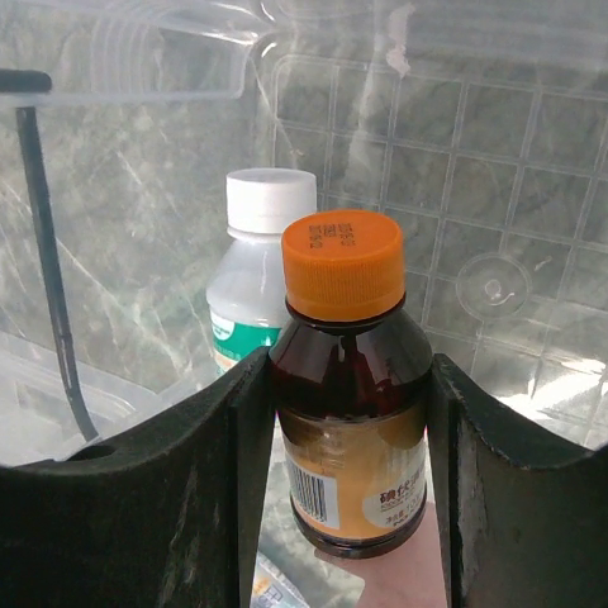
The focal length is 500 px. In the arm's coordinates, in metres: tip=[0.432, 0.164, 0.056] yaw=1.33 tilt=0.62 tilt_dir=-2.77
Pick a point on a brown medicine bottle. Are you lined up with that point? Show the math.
Brown medicine bottle: at (352, 357)
Spot straight below the gripper: (363, 356)
Offset right in the image: about 0.009 m (measured in the arm's xy plane; from this camera angle, the point appears left of the landing spot)
Offset up in the image: about 0.015 m
Image right, in the arm's axes = (cos(yaw), sin(yaw)) = (cos(1.33), sin(1.33)) = (0.238, 0.971)
Image up, in the arm's axes = (-sin(yaw), cos(yaw)) = (-0.971, 0.238)
Move = offset right * image right + offset up * image up = 0.009 * (0.238, 0.971) + 0.015 * (-0.971, 0.238) = (-0.012, 0.012) m
Goal = tip + move = (0.432, 0.164) + (-0.012, 0.012) = (0.420, 0.176) m
Distance to move = sqrt((-0.012)^2 + 0.012^2) = 0.017 m
Lined up (within 0.02 m)? 0.017 < 0.02, so yes
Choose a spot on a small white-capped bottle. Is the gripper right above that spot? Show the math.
Small white-capped bottle: at (267, 199)
Spot straight below the gripper: (363, 356)
Offset right in the image: about -0.036 m
Offset up in the image: about 0.043 m
Image right, in the arm's axes = (cos(yaw), sin(yaw)) = (cos(1.33), sin(1.33)) = (0.238, 0.971)
Image up, in the arm's axes = (-sin(yaw), cos(yaw)) = (-0.971, 0.238)
Move = offset right * image right + offset up * image up = -0.036 * (0.238, 0.971) + 0.043 * (-0.971, 0.238) = (-0.050, -0.025) m
Goal = tip + move = (0.432, 0.164) + (-0.050, -0.025) = (0.382, 0.139) m
Distance to move = sqrt((-0.050)^2 + (-0.025)^2) = 0.056 m
Lined up (within 0.02 m)? 0.056 >= 0.02, so no
